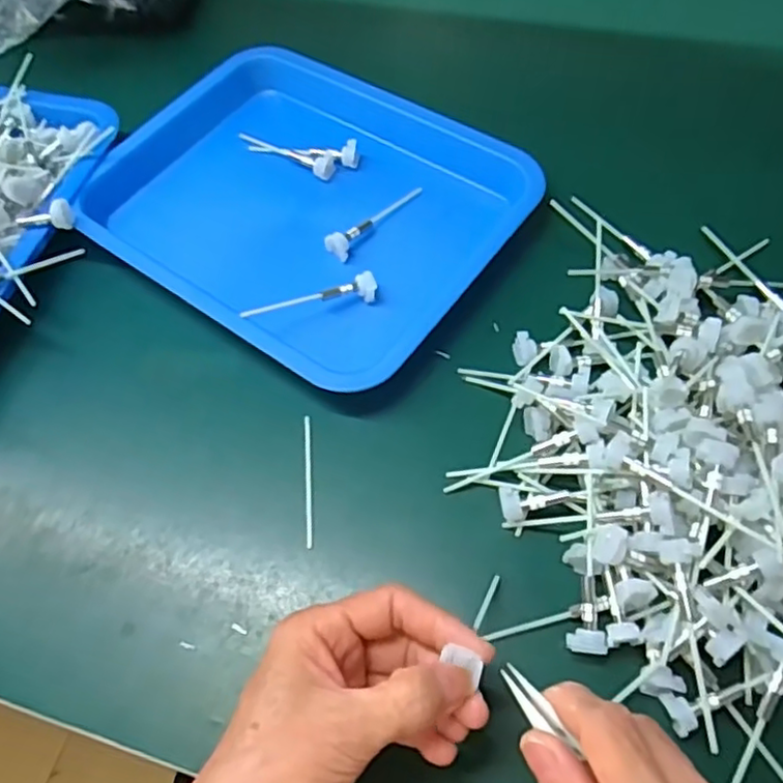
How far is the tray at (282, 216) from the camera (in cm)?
46.7
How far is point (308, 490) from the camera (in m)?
0.375
